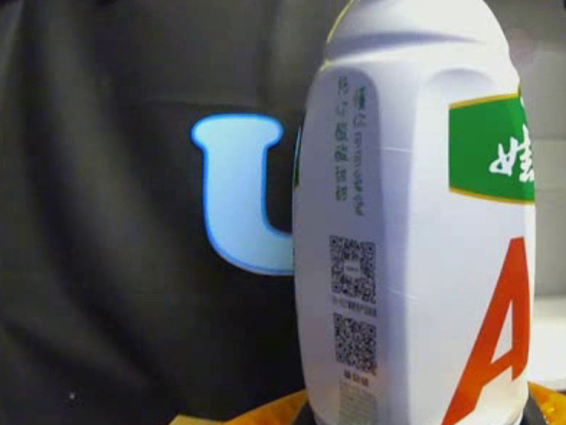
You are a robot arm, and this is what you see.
does the bottle @ <415, 225> exceed 200 mm in distance from the camera
No
